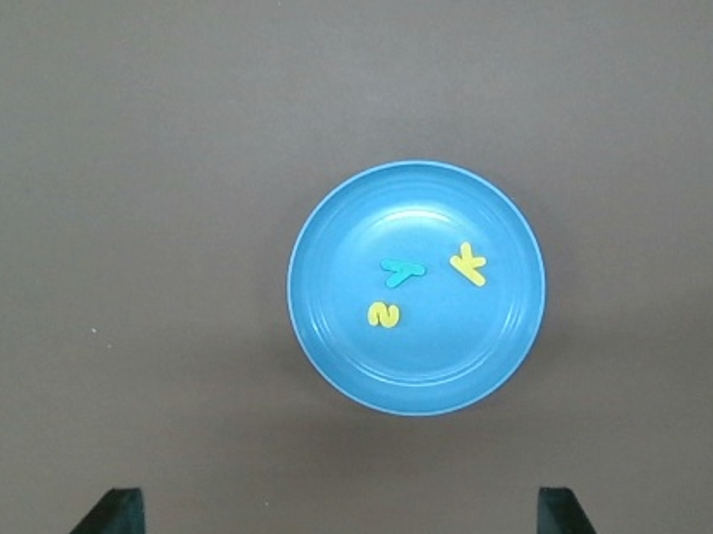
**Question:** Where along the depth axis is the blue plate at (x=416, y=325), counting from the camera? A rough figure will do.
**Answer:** Close to 53 centimeters.

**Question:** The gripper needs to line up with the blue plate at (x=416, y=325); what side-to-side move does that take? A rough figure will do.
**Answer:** My estimate is 3 centimeters right.

